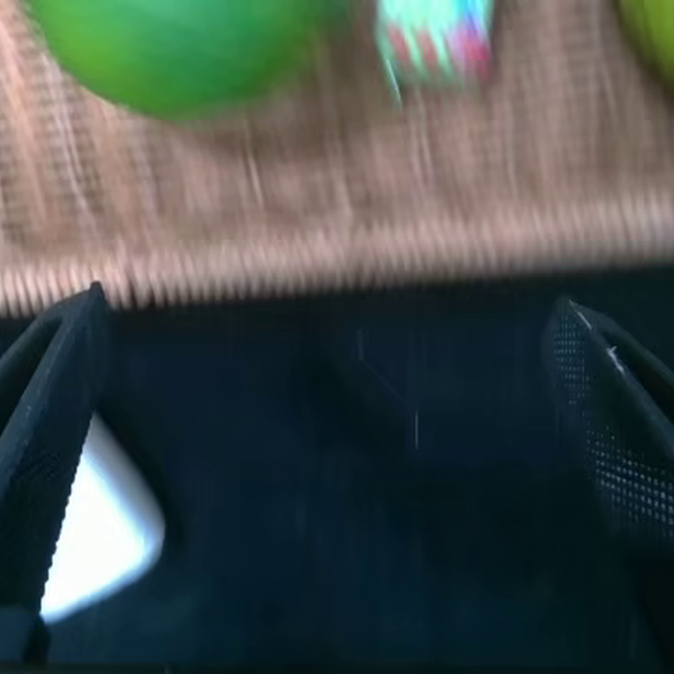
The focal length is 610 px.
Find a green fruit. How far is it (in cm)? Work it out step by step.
Location: (175, 57)
Endpoints: (58, 58), (307, 58)
Size in pixels = 307 − 58 = 249 px
Real size ≈ 6.2 cm
Distance from the camera = focal length × real size / size in pixels = 610 × 6.2 / 249 = 15.2 cm
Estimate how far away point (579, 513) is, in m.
0.229
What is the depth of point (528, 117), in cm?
19.4
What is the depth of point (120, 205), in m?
0.206
